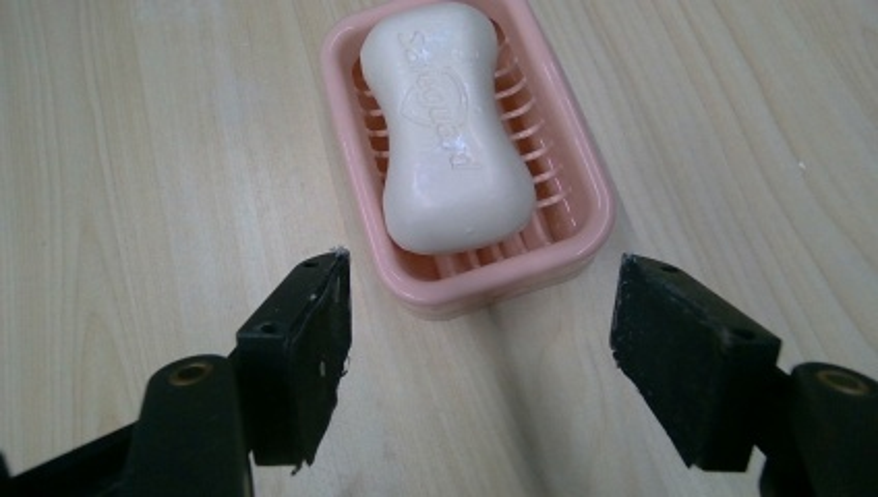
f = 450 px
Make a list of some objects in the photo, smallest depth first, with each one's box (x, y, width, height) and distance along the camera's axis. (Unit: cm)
1. white soap bar: [360, 2, 174, 253]; 14.0 cm
2. pink plastic soap dish: [321, 0, 294, 319]; 16.2 cm

